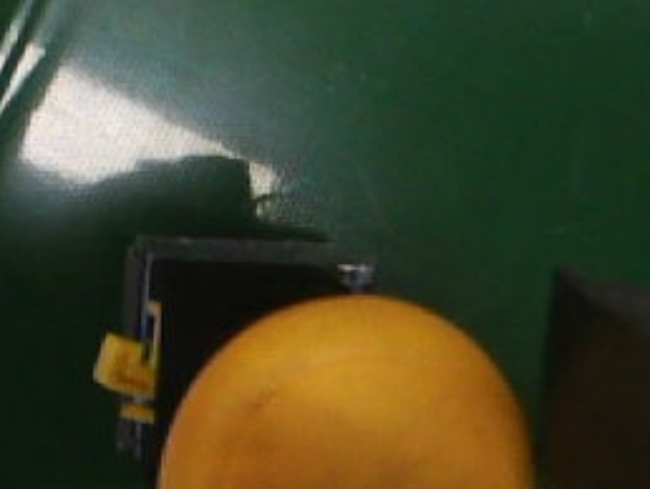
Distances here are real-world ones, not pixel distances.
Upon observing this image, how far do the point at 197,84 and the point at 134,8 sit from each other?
0.015 meters

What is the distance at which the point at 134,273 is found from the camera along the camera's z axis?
0.544ft

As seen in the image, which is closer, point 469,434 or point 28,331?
point 469,434

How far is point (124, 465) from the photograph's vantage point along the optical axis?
0.643ft

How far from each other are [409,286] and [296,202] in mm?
24

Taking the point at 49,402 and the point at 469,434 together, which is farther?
the point at 49,402

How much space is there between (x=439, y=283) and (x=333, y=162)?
0.027 metres

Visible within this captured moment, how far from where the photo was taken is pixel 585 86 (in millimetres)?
209

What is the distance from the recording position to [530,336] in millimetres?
213

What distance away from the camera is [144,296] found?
16.2cm

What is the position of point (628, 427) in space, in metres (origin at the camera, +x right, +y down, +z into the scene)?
(0.025, 0.015, 0.110)

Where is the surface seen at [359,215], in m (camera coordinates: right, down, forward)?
(0.005, -0.005, 0.202)

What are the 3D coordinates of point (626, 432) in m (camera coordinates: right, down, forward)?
(0.025, 0.015, 0.110)

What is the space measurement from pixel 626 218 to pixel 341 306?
10.1cm

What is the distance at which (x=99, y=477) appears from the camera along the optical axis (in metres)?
0.195

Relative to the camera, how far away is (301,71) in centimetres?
19.5

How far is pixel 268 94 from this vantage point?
19.4 centimetres

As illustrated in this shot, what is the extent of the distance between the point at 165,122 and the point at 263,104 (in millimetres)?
16

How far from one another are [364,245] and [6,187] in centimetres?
5.8

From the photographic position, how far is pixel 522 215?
0.209m

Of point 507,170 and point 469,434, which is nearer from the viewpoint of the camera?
point 469,434
